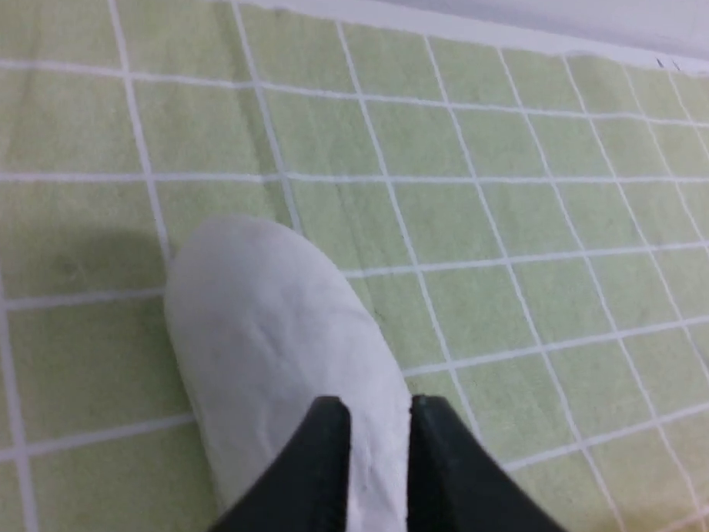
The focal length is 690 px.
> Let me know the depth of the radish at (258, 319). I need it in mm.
171 mm
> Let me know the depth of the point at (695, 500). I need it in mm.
279 mm
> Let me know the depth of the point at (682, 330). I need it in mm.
323 mm
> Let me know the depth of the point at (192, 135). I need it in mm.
241 mm
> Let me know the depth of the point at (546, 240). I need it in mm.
305 mm
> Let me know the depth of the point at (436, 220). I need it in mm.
280 mm
